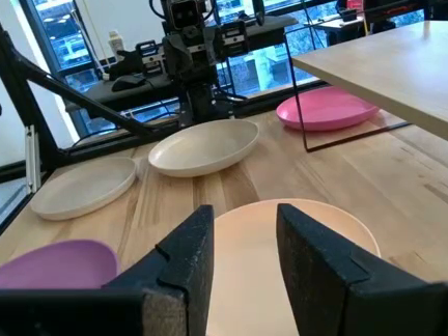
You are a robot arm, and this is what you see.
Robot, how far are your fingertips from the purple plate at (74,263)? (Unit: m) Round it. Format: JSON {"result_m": 0.36}
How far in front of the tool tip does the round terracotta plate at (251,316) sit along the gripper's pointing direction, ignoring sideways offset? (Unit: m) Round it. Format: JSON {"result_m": 0.12}
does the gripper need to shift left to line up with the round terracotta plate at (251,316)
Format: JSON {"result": false}
